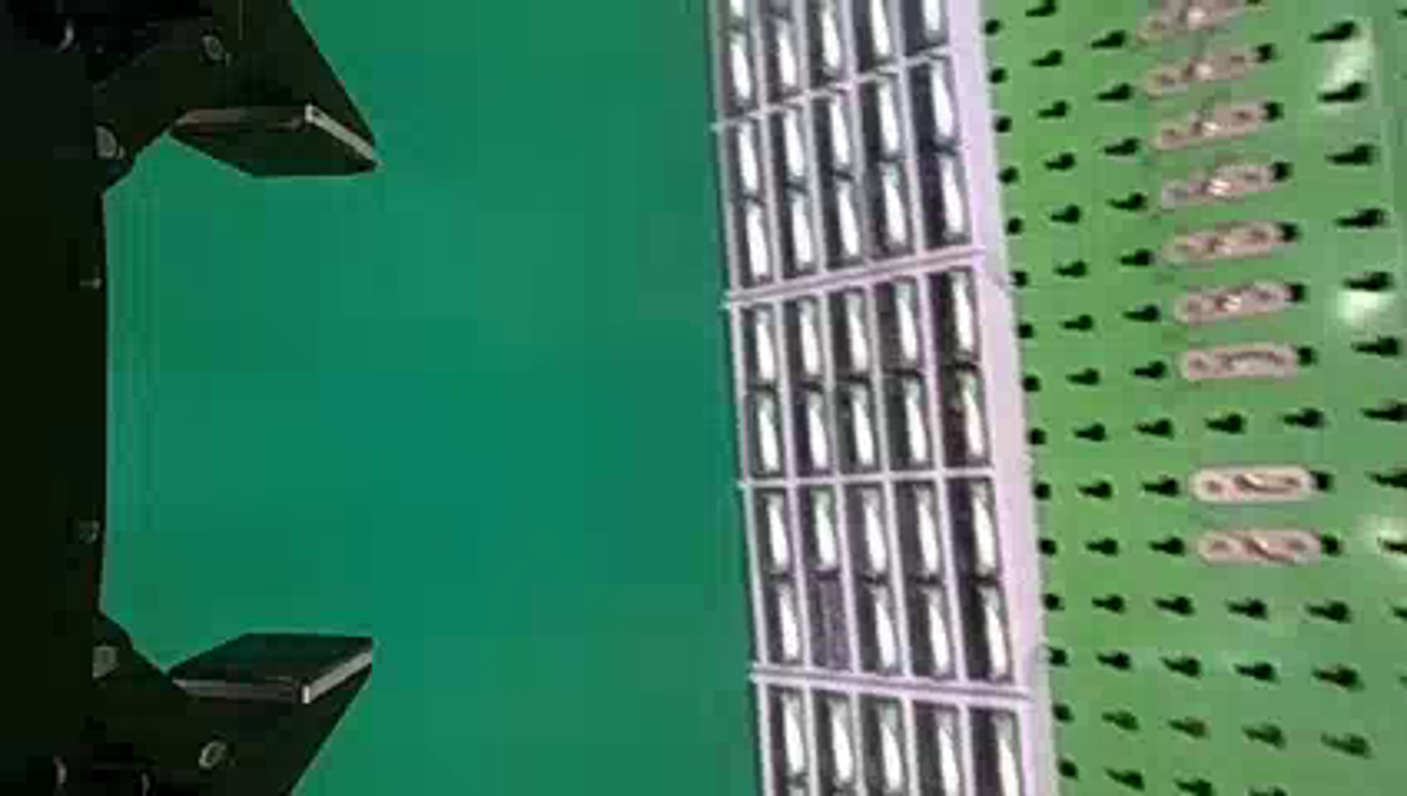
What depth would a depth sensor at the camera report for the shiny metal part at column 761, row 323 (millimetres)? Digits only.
635
